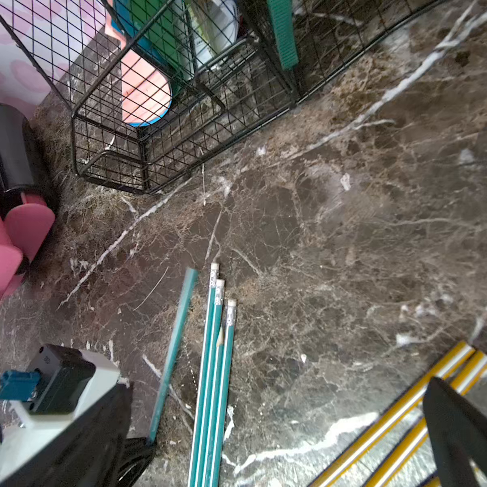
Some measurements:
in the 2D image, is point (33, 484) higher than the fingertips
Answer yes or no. No.
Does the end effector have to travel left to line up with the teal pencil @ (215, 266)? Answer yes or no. Yes.
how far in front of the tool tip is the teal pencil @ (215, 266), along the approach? 0.141 m.
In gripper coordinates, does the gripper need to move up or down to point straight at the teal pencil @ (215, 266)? Down.
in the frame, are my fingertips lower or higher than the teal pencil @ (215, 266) Lower.
